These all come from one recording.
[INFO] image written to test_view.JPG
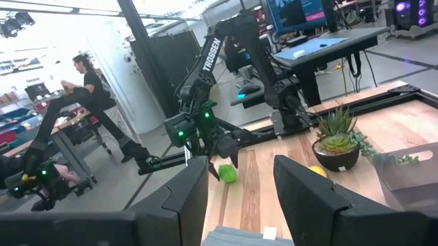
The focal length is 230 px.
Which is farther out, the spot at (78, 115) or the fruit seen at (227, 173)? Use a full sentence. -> Given the spot at (78, 115) and the fruit seen at (227, 173), the farther one from the lens is the spot at (78, 115).
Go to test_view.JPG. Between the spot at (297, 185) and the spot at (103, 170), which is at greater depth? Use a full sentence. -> In terms of distance to the camera, between the spot at (297, 185) and the spot at (103, 170) the larger belongs to the spot at (103, 170).
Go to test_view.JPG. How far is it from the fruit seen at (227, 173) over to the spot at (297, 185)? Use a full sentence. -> The actual distance between the fruit seen at (227, 173) and the spot at (297, 185) is close to 0.57 metres.
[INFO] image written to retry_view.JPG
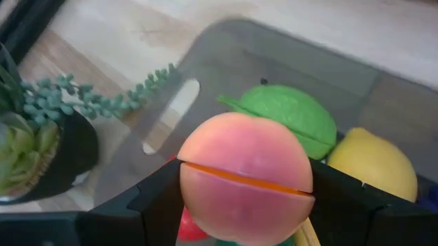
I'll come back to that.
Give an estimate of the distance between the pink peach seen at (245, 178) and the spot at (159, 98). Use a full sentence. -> The straight-line distance between the pink peach seen at (245, 178) and the spot at (159, 98) is 0.18 metres.
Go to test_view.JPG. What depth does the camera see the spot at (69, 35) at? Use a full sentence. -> The z-distance from the camera to the spot at (69, 35) is 3.70 metres.
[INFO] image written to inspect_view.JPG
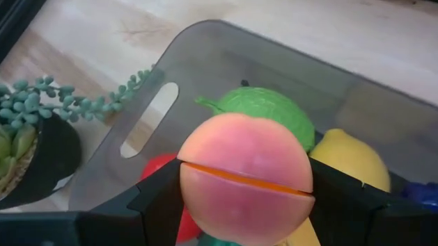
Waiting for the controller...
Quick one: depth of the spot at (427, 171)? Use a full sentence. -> The spot at (427, 171) appears at a camera distance of 0.14 metres.
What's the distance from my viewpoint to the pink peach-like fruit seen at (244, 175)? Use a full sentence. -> The range from the camera to the pink peach-like fruit seen at (244, 175) is 0.08 metres.
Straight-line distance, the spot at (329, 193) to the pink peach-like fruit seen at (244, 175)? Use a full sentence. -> distance from the spot at (329, 193) to the pink peach-like fruit seen at (244, 175) is roughly 0.03 metres
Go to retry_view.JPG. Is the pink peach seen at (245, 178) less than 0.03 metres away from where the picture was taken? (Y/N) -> N
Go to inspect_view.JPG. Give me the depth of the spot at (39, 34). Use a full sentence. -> The camera is separated from the spot at (39, 34) by 0.33 metres.
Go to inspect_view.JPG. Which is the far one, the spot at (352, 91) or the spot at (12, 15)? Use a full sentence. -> Between the spot at (352, 91) and the spot at (12, 15), the object deeper in the scene is the spot at (12, 15).
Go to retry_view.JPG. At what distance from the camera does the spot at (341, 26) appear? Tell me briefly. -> The spot at (341, 26) is at a depth of 0.19 metres.
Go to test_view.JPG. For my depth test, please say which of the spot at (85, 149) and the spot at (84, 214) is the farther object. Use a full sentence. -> Of the spot at (85, 149) and the spot at (84, 214), the one farther from the camera is the spot at (85, 149).
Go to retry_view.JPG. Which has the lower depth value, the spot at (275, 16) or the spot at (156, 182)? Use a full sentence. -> When the spot at (275, 16) and the spot at (156, 182) are compared by distance to the camera, the closer is the spot at (156, 182).
